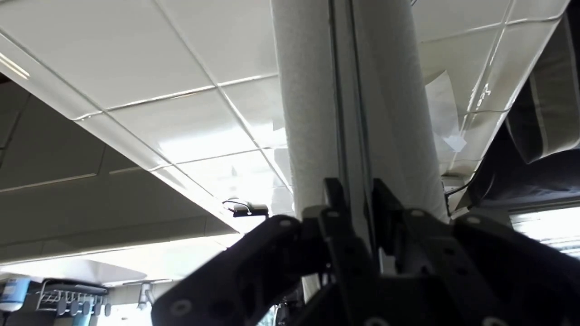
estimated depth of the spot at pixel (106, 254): 40.1in
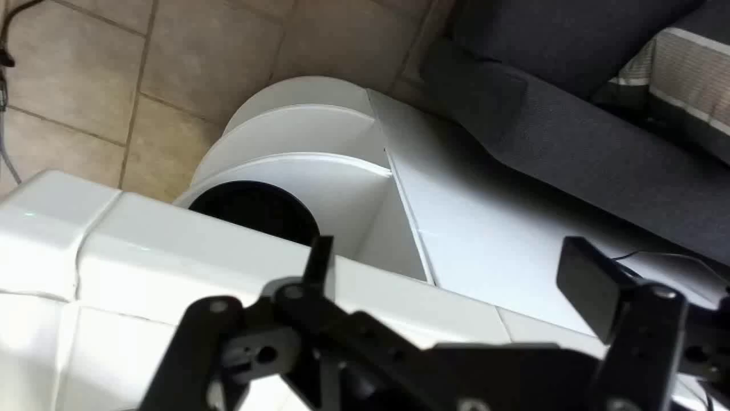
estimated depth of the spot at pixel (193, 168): 47.0in
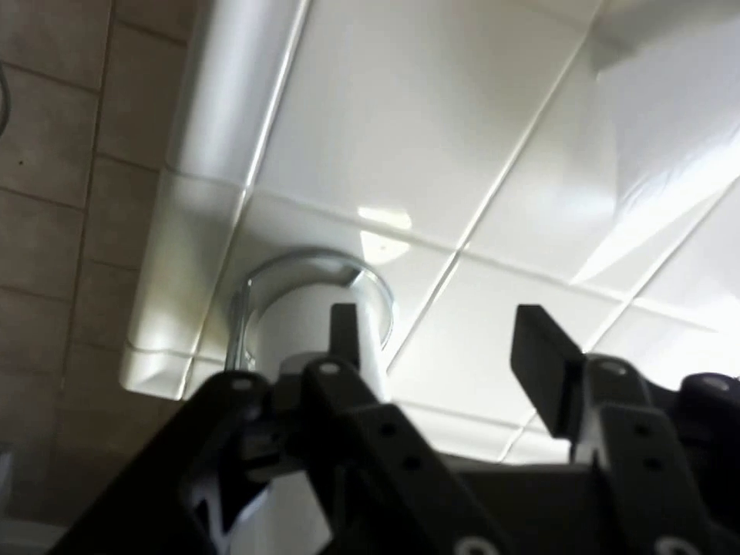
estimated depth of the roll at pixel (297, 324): 14.6in
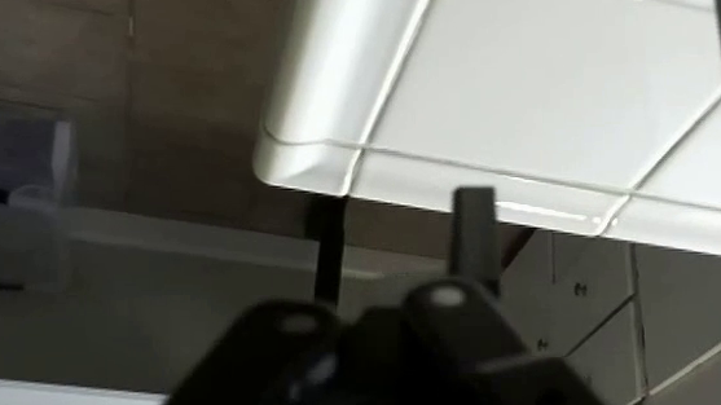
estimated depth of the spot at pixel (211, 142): 84.3in
